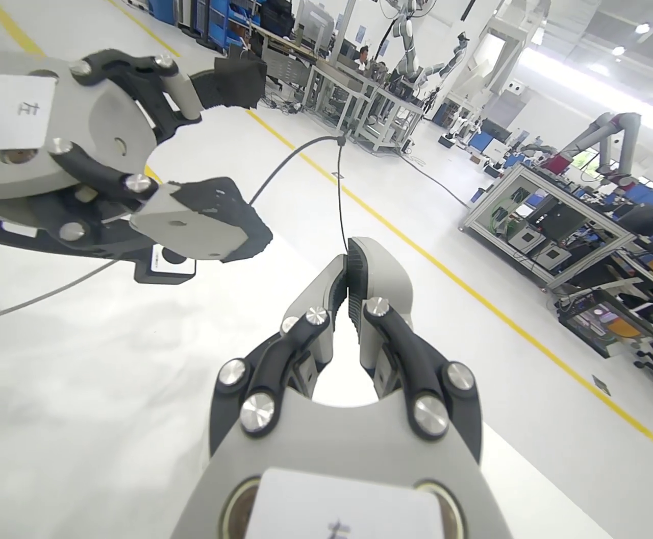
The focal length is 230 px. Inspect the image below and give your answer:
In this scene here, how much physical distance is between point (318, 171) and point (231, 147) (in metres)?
0.850

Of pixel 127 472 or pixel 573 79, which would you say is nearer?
pixel 127 472

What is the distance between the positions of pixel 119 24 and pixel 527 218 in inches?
220.54

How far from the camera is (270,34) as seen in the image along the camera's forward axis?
3.060m

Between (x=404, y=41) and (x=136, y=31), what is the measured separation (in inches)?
134.69

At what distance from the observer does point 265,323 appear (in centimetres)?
36.0

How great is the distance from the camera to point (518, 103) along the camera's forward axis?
15.754ft

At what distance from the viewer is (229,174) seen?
1.771 m

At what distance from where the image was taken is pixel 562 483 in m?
1.169

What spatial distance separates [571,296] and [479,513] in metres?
3.417

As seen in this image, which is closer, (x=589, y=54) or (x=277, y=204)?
(x=277, y=204)

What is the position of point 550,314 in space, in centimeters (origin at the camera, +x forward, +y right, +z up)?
(236.6, 212.9, -65.3)

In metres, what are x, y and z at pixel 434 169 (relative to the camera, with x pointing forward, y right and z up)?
(4.381, 1.708, 1.591)

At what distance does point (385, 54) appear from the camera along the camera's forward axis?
11.640 ft

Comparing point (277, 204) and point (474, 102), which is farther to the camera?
point (474, 102)

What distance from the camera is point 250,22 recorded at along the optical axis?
10.277 ft

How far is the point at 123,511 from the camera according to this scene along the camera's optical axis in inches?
7.44

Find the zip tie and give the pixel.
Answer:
[338,194]
